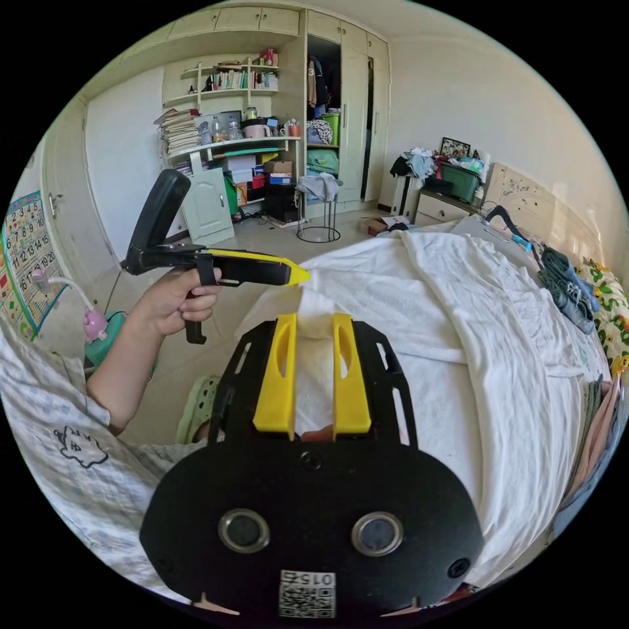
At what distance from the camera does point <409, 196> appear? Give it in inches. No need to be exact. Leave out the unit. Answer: 62
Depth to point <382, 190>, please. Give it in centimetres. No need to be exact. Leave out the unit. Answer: 221
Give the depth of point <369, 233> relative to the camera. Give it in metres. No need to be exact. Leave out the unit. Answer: 1.71
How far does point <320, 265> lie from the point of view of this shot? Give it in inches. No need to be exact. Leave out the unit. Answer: 11
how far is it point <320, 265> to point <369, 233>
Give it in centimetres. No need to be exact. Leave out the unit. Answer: 173
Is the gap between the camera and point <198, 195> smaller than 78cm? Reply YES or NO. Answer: NO.
